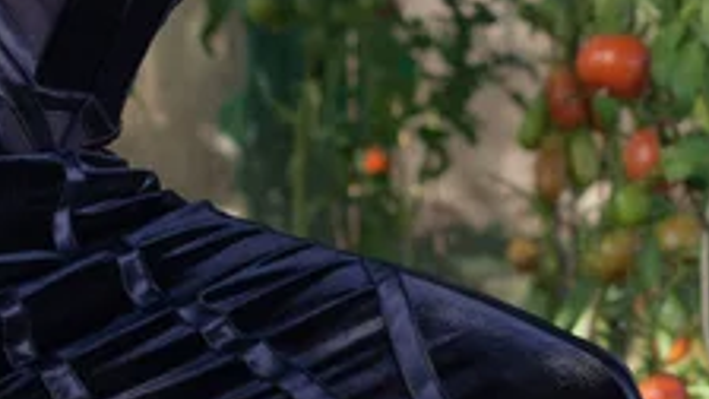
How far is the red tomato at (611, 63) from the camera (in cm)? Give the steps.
Opposite edges: (573, 67), (650, 67)
Physical size ≈ 9.1 cm
Apparent size = 650 - 573 = 77 px
Focal length ≈ 3290 px
Distance from the camera = focal length × physical size / apparent size = 3290 × 9.1 / 77 = 388.8 cm
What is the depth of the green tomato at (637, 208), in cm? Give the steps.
Opposite edges: (609, 205), (657, 205)
Physical size ≈ 5.7 cm
Apparent size = 657 - 609 = 48 px
Distance from the camera = focal length × physical size / apparent size = 3290 × 5.7 / 48 = 390.7 cm
